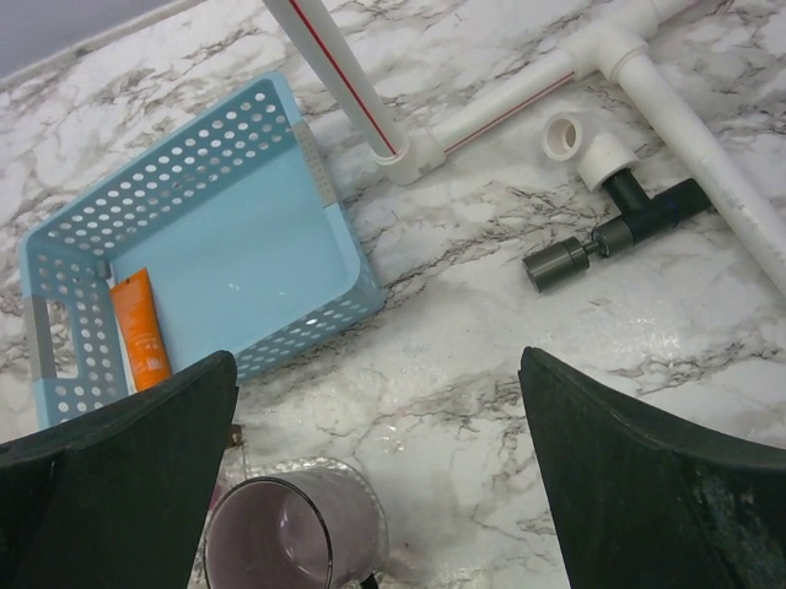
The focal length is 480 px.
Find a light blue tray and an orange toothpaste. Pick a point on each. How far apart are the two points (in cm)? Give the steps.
Light blue tray: at (227, 211), depth ≈ 47.3 cm
Orange toothpaste: at (132, 295), depth ≈ 47.0 cm
Gap across the image ≈ 12.5 cm
Depth gap = 47.3 - 47.0 = 0.3 cm
Straight-line distance = √(gap across the image² + depth gap²) = √(12.5² + 0.3²) = 12.5 cm
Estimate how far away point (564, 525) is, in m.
0.11
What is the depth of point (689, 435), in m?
0.08
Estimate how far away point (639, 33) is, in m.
0.36
